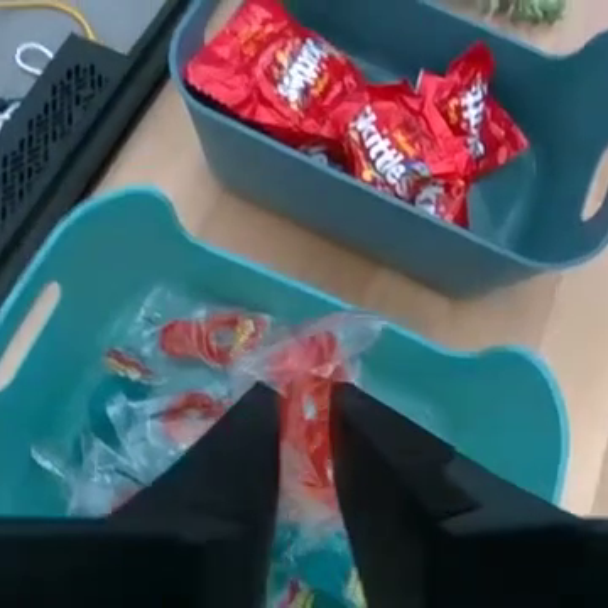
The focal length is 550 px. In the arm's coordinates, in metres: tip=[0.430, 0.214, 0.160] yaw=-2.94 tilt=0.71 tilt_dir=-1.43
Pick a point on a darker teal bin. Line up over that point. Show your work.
Darker teal bin: at (581, 98)
Going straight down, the gripper lands at: (268, 467)
Gap right in the picture ~ 0.157 m
Gap up in the picture ~ 0.178 m
Picture right, in the arm's axes = (cos(yaw), sin(yaw)) = (cos(-2.94), sin(-2.94)) = (-0.980, -0.200)
Picture up, in the arm's axes = (-sin(yaw), cos(yaw)) = (0.200, -0.980)
Move = gap right * picture right + gap up * picture up = 0.157 * (-0.980, -0.200) + 0.178 * (0.200, -0.980) = (-0.118, -0.206) m
Goal = tip + move = (0.430, 0.214) + (-0.118, -0.206) = (0.312, 0.008) m
Length of the move = sqrt((-0.118)**2 + (-0.206)**2) = 0.237 m
Lined up to begin with (within 0.02 m)? 0.237 >= 0.02, so no
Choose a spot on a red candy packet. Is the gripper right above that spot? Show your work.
Red candy packet: at (460, 108)
Going straight down, the gripper lands at: (268, 467)
Gap right in the picture ~ 0.096 m
Gap up in the picture ~ 0.176 m
Picture right, in the arm's axes = (cos(yaw), sin(yaw)) = (cos(-2.94), sin(-2.94)) = (-0.980, -0.200)
Picture up, in the arm's axes = (-sin(yaw), cos(yaw)) = (0.200, -0.980)
Move = gap right * picture right + gap up * picture up = 0.096 * (-0.980, -0.200) + 0.176 * (0.200, -0.980) = (-0.059, -0.192) m
Goal = tip + move = (0.430, 0.214) + (-0.059, -0.192) = (0.371, 0.022) m
Length of the move = sqrt((-0.059)**2 + (-0.192)**2) = 0.201 m
Lined up (within 0.02 m)? 0.201 >= 0.02, so no
